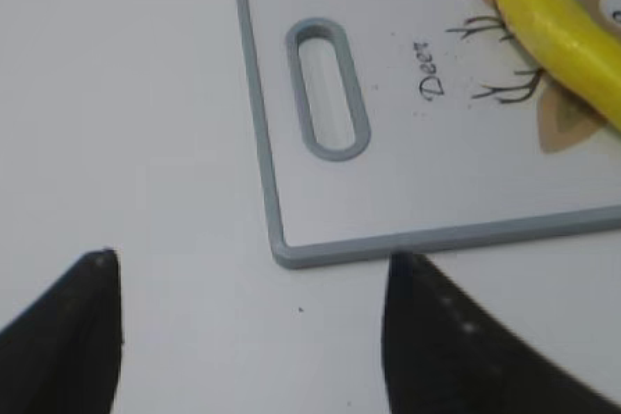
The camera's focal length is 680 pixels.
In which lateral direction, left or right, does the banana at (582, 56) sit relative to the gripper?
Right
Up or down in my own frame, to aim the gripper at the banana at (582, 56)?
Down
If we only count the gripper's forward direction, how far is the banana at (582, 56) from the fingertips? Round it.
11 inches
